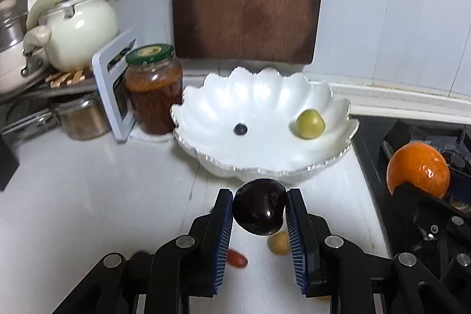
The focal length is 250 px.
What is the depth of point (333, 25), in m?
0.431
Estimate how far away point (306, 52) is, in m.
0.433
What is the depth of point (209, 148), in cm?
37.2
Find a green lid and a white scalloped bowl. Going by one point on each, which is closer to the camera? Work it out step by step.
Green lid: at (154, 53), depth ≈ 34.5 cm
White scalloped bowl: at (267, 100), depth ≈ 48.1 cm
Compare the depths: 34.5 < 48.1
Closer to the camera: green lid
